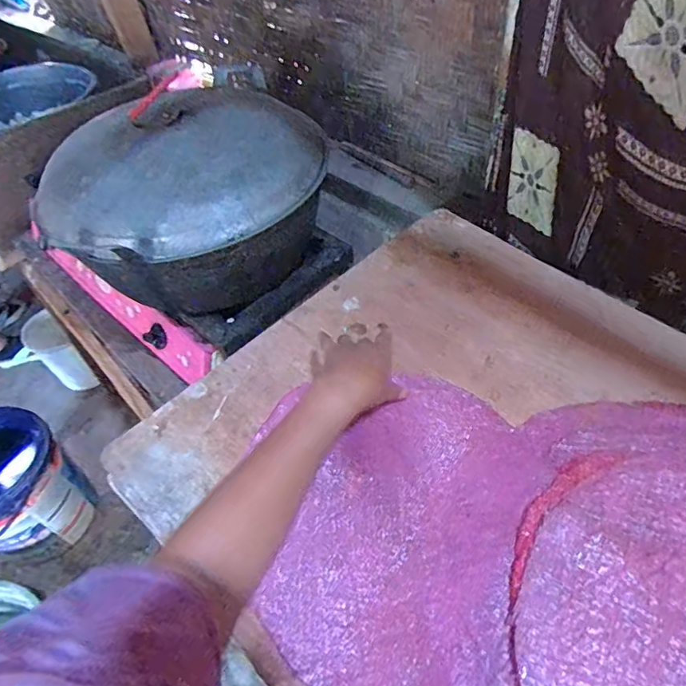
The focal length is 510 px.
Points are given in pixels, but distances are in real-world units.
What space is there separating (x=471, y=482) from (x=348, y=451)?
14.1 centimetres

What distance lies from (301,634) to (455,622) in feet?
0.468

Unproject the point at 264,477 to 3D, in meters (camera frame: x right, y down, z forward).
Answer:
(-0.066, 0.114, 0.447)

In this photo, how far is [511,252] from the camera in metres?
0.780

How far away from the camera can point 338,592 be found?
514 millimetres

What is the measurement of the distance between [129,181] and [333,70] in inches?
24.87

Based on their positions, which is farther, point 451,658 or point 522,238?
point 522,238

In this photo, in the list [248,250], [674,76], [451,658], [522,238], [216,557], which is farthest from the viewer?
[522,238]

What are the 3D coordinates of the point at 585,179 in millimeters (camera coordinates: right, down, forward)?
(338, -228, 680)

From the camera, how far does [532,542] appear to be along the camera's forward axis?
50.6cm

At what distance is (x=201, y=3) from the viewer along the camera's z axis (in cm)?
138.0

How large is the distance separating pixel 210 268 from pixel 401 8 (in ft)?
1.993

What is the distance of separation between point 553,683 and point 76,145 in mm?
893

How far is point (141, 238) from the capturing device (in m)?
0.679

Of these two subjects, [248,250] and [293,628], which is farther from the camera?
[248,250]

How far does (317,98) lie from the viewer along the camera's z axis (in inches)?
47.31

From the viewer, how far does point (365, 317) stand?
734 millimetres

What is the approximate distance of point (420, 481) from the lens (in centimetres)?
57.9

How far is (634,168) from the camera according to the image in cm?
61.9

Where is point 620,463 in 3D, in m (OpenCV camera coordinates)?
(0.303, 0.131, 0.551)

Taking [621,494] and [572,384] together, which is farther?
[572,384]

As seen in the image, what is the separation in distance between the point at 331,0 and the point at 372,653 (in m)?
1.122

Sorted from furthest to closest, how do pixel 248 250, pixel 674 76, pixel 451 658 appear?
pixel 248 250 → pixel 674 76 → pixel 451 658
